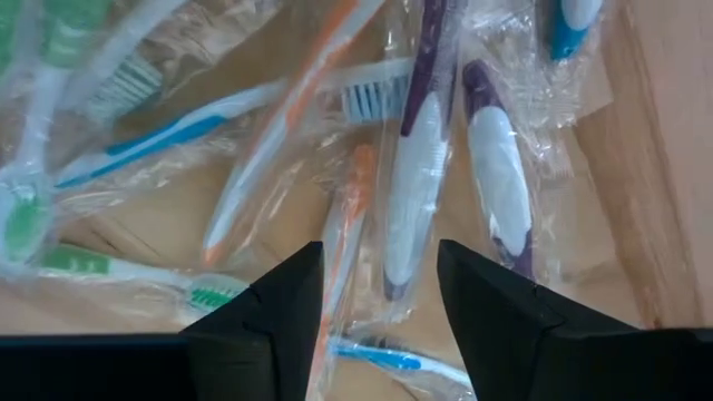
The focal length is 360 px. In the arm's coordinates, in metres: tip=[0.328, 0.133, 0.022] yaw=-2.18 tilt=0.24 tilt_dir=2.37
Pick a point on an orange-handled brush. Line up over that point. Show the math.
Orange-handled brush: pixel (339, 251)
Spot straight below the gripper: (389, 253)
Error right in the picture ≈ -0.017 m
Error up in the picture ≈ -0.018 m
Picture right, in the arm's axes = (cos(yaw), sin(yaw)) = (cos(-2.18), sin(-2.18)) = (-0.572, -0.820)
Picture up, in the arm's axes = (-sin(yaw), cos(yaw)) = (0.820, -0.572)
Move = error right × picture right + error up × picture up = -0.017 × (-0.572, -0.820) + (-0.018) × (0.820, -0.572) = (-0.005, 0.024) m
New position = tip + move = (0.328, 0.133) + (-0.005, 0.024) = (0.323, 0.157) m
Distance to move = √((-0.005)² + 0.024²) = 0.025 m
Lined up already (within 0.02 m)? 0.025 ≥ 0.02, so no
